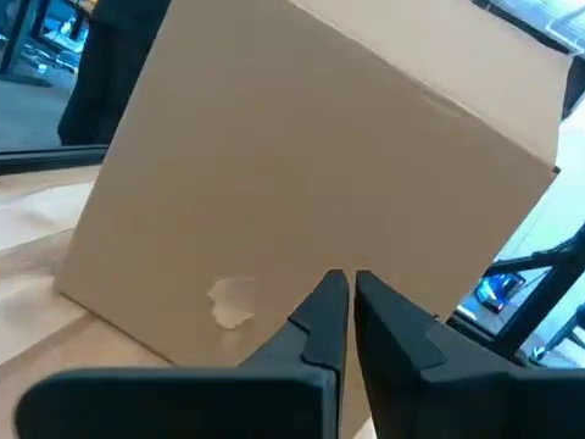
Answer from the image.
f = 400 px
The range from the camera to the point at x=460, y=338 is 7 cm.
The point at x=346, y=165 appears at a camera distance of 25 cm.
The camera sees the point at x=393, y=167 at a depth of 24 cm.
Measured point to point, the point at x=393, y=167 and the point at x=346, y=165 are 3 cm apart.
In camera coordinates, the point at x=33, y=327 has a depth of 27 cm.
